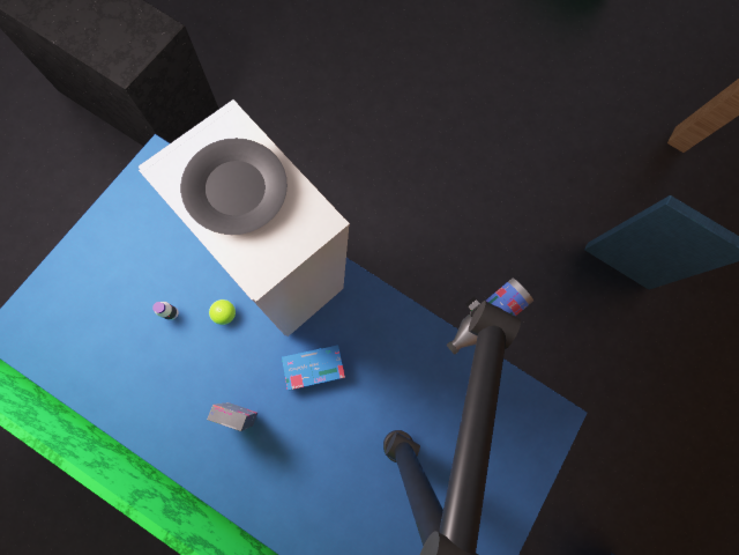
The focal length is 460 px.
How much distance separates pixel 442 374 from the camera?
1364mm

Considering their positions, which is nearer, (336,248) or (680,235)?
(336,248)

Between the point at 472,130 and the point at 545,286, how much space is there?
862 millimetres

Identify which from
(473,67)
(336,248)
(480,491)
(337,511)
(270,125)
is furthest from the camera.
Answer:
(473,67)

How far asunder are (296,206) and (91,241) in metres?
0.874

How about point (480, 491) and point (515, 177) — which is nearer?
point (480, 491)

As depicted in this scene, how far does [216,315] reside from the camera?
1.291 metres

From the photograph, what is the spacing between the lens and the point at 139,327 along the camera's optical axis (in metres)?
1.330

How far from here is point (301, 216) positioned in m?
0.849

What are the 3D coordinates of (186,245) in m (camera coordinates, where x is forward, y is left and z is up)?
(1.398, 0.557, 0.097)

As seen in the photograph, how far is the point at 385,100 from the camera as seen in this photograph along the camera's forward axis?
2334 mm

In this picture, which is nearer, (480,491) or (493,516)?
(480,491)

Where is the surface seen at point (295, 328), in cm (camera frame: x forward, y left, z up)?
(133.9, 21.7, -15.0)

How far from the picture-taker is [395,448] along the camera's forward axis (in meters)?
1.183

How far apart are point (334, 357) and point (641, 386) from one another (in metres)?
1.567

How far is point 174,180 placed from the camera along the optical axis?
84.7 cm

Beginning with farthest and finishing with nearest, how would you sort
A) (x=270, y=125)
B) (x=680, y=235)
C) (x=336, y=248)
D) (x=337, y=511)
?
(x=270, y=125), (x=680, y=235), (x=337, y=511), (x=336, y=248)

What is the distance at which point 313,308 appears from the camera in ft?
4.230

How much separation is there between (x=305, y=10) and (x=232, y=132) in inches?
75.37

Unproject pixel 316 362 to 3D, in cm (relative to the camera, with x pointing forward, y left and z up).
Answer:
(129.9, 14.9, -24.0)

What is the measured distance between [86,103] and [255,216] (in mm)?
1796

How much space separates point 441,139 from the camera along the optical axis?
2305 mm

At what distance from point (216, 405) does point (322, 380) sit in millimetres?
291
